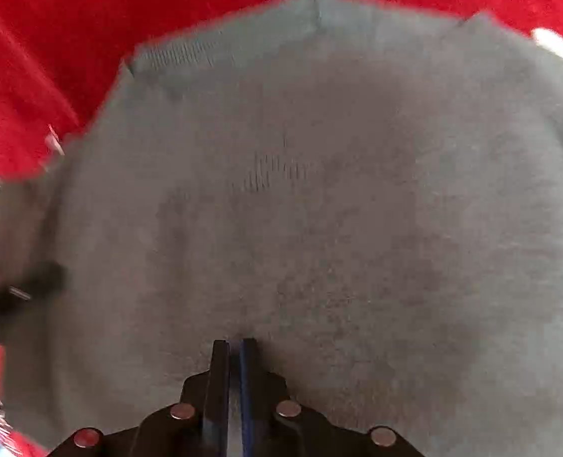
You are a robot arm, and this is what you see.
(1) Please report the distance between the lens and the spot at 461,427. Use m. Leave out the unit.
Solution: 0.088
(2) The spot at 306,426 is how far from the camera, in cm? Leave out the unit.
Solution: 6.7
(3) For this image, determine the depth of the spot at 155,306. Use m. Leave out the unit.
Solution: 0.139
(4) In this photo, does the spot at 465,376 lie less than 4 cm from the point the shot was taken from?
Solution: nope
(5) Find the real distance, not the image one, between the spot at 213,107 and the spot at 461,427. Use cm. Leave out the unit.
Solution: 20.1
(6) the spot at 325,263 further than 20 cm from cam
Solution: nope
